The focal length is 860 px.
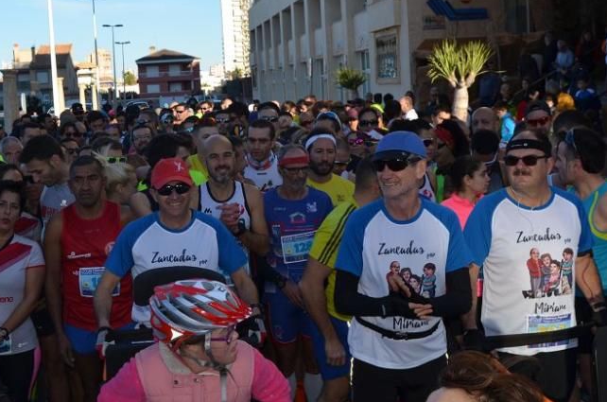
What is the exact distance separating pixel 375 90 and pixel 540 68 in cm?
1008

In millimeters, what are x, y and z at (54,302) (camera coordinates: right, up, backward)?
(-1715, -698, -5825)

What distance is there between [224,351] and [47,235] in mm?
2763

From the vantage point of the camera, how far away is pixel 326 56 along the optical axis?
39.8 m

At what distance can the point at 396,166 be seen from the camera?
429 cm

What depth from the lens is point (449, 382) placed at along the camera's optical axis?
105 inches

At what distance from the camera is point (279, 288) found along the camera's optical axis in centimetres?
607

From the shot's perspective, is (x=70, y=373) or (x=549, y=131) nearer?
(x=70, y=373)

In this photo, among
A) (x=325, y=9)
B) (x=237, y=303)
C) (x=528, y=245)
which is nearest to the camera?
(x=237, y=303)

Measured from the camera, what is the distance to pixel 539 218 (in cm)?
457

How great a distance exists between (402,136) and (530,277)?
999 millimetres

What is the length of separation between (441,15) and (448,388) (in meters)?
25.7

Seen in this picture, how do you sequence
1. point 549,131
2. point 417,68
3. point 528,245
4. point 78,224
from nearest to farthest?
point 528,245 → point 78,224 → point 549,131 → point 417,68

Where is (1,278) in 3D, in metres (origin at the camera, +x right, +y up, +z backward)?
(-1.89, -0.49, -5.27)

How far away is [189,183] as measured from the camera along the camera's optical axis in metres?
4.88

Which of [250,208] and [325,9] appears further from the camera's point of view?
[325,9]

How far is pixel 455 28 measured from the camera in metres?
27.2

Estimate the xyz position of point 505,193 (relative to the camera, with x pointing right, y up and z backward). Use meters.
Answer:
(1.07, 0.04, -4.66)

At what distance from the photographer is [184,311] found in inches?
130

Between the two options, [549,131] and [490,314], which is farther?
[549,131]

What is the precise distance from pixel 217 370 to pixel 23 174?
3632 millimetres

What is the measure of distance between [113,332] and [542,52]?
72.8 feet

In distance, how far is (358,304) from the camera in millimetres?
4256
